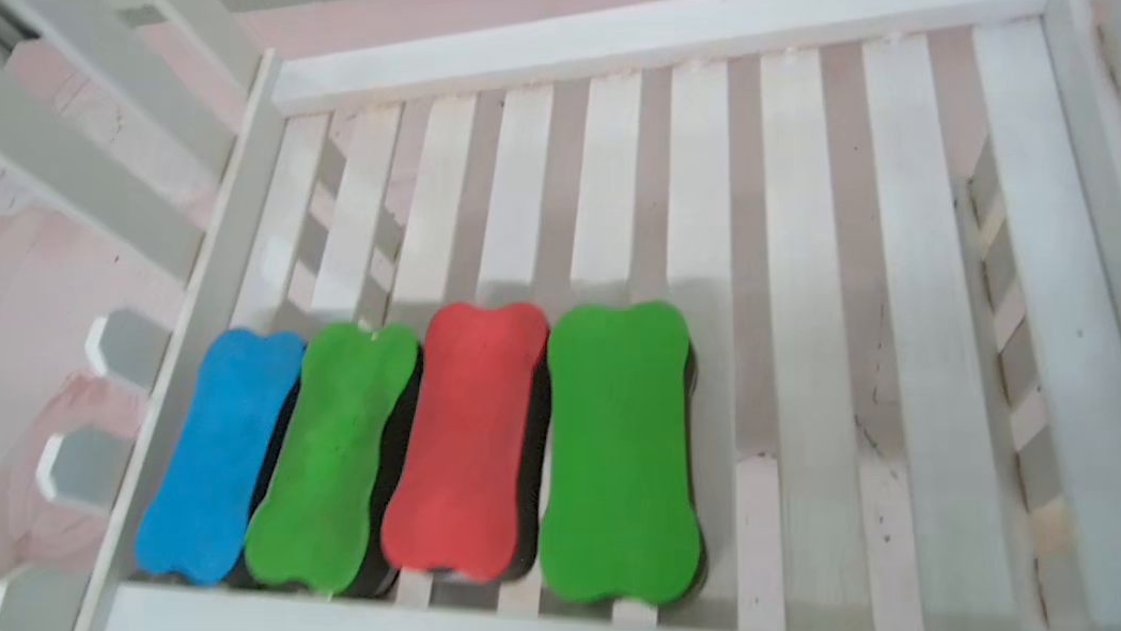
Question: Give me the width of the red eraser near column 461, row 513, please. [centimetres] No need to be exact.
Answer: Approx. 4 centimetres

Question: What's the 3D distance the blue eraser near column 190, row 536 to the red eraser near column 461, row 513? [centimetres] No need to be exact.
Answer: Approx. 8 centimetres

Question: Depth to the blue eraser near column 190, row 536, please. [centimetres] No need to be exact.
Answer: Approx. 20 centimetres

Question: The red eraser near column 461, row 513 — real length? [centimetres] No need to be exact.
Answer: Approx. 7 centimetres

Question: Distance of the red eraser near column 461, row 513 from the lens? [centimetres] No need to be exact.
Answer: Approx. 18 centimetres

